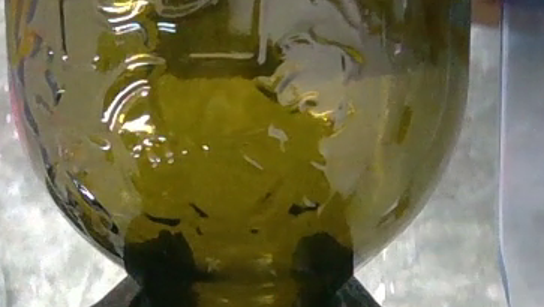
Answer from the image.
> In terms of depth, which comes first from the camera: the surface at (390, 63) or the surface at (472, 74)?
That's the surface at (390, 63).
> How far does the surface at (324, 32) sit from the surface at (369, 159)?
Straight line: 0.021 meters.
> Tell me the distance from the camera to the surface at (369, 159).
I'd estimate 0.103 meters.
> Does the gap between the lens and the surface at (480, 258) exceed 0.18 meters? Reply YES or NO.
YES.
> How far does the surface at (523, 50) lie from the point of view of this shot?
Maybe 0.166 meters.
> Camera-to-surface at (283, 44) range?
Around 0.094 meters.
> distance camera the surface at (324, 32)
The depth is 0.095 meters.
